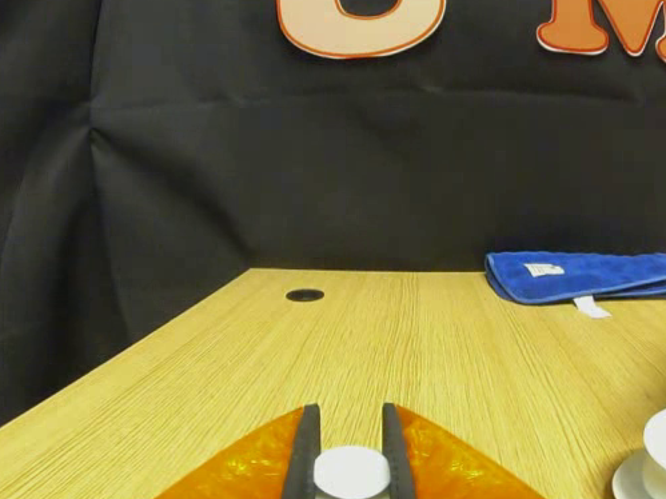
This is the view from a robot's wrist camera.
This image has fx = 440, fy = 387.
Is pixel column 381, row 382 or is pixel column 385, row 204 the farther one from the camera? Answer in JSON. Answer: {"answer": "pixel column 385, row 204"}
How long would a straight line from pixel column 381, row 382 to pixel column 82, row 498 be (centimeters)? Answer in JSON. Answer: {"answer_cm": 27}
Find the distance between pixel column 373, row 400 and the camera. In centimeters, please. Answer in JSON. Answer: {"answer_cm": 34}
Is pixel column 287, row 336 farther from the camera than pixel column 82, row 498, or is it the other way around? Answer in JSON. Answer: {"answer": "pixel column 287, row 336"}
